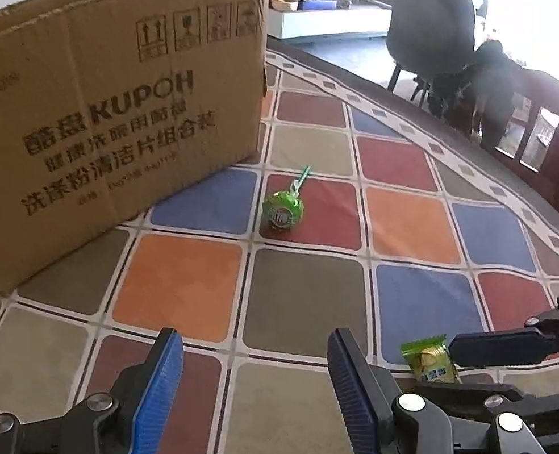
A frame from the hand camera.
camera-to-point at [123, 16] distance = 135 mm
closest to lens, the point at [287, 384] or the point at [501, 258] = The point at [287, 384]
measured distance the point at [395, 153] to the point at [429, 155] = 37 mm
depth reading for the point at [395, 153] = 303 mm
